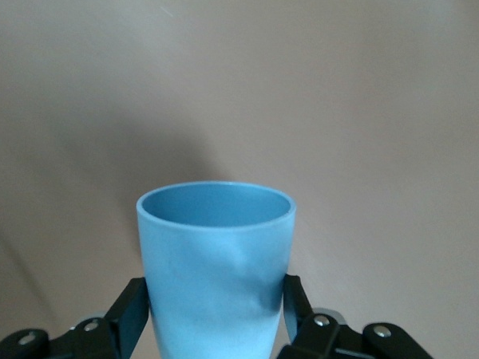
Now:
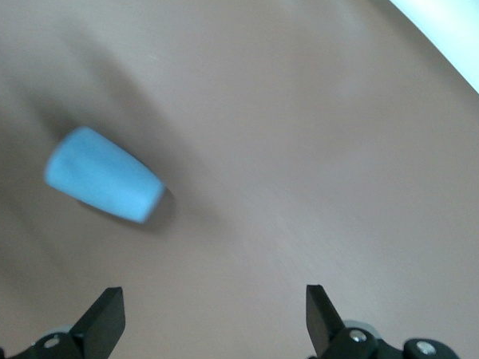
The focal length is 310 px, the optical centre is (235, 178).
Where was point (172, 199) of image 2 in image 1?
hidden
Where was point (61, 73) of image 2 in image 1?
[43, 21]
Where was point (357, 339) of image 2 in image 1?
on the gripper
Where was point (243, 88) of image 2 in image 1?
[294, 84]
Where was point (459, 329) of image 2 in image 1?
out of view
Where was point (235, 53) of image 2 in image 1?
[290, 33]
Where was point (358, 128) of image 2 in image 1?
[440, 163]
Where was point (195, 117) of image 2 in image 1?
[221, 113]
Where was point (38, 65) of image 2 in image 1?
[11, 2]
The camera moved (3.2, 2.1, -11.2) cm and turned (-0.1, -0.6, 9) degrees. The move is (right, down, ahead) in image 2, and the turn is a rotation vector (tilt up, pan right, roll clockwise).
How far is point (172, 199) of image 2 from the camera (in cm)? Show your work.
In image 1: hidden, so can't triangulate
Depth by eye ≈ 38.6 cm
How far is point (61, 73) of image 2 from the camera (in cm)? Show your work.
In image 1: (43, 21)
Lens distortion: small
Without the rotation = (43, 21) rotated by (0.1, 0.6, -9) degrees = (25, 53)
Disparity in x = 25 − 61 = -36 px
Pixels from centre = 25 − 235 = -210 px
Depth = (focal length × move right − pixels from centre × move ahead) ÷ disparity = (310 × 3.2 − (-210) × (-11.2)) ÷ (-36) = (992 − 2352) ÷ (-36) = -1360 ÷ (-36) = 37.8 cm
